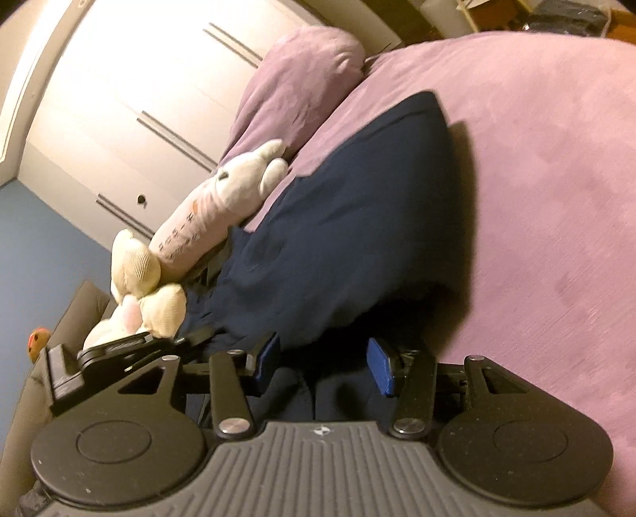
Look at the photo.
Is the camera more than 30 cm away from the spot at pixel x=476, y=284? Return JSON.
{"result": false}

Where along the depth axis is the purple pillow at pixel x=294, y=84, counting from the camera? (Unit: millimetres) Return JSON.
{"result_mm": 634}

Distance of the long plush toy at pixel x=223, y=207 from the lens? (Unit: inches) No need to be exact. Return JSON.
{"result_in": 26}

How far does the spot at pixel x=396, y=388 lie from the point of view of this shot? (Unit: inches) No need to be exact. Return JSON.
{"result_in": 3}

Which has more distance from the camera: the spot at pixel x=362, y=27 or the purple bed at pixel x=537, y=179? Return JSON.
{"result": "spot at pixel x=362, y=27"}

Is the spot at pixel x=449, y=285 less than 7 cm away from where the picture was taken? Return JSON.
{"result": false}

